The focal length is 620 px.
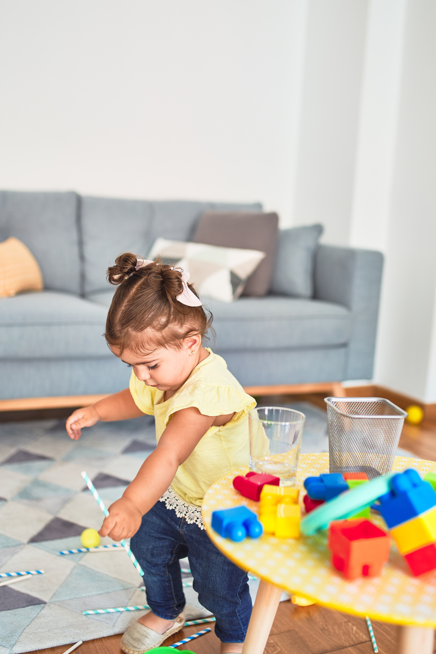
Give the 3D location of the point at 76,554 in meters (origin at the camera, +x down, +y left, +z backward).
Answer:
(0.49, 0.30, -1.32)

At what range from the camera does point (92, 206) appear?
248cm

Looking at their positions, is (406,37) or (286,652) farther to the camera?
(406,37)

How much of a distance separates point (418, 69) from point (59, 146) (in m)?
1.56

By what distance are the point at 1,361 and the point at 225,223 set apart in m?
1.05

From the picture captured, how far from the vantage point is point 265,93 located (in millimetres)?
3089

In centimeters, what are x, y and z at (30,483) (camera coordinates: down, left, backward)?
(42, 51, -167)

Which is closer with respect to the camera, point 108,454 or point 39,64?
point 108,454

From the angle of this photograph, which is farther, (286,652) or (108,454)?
(108,454)

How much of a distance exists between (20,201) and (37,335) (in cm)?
78

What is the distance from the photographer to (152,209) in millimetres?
2572

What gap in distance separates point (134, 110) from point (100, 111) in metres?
0.16

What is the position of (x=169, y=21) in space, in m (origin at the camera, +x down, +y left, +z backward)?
(-1.40, 0.22, -2.84)

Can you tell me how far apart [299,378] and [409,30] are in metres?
1.57

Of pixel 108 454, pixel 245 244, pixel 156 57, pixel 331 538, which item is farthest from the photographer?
pixel 156 57

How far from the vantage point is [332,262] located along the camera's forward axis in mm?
2419

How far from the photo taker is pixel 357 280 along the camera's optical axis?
7.59 feet

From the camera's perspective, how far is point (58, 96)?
8.83 ft

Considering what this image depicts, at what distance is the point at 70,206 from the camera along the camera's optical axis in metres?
2.45

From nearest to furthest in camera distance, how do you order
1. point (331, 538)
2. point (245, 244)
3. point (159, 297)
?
point (331, 538) → point (159, 297) → point (245, 244)

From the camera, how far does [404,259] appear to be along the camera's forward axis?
2.62m

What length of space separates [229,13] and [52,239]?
1.47 meters

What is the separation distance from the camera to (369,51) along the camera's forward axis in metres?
2.63
